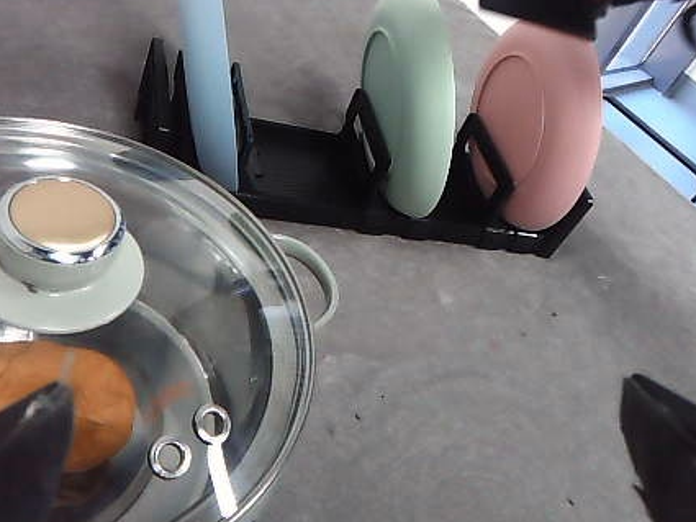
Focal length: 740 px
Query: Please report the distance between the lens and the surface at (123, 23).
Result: 0.746 m
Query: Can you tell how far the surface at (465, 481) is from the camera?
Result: 0.518 m
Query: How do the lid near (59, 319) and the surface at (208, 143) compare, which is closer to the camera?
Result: the lid near (59, 319)
